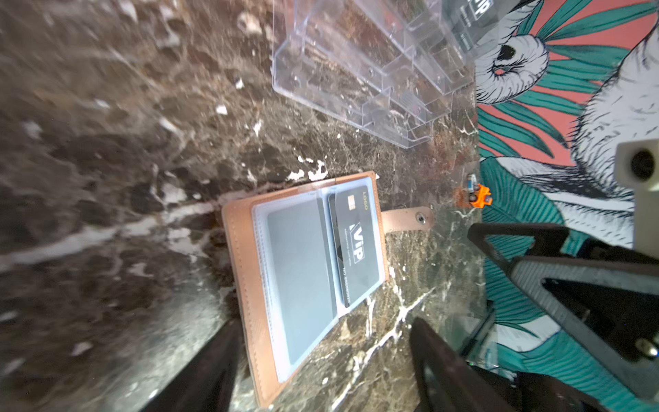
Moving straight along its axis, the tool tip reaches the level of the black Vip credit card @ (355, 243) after 0.097 m.
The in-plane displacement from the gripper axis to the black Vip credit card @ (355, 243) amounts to 0.027 m right and 0.032 m down.
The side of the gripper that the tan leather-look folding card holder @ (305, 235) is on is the left.
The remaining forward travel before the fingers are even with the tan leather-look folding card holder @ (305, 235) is 0.068 m.
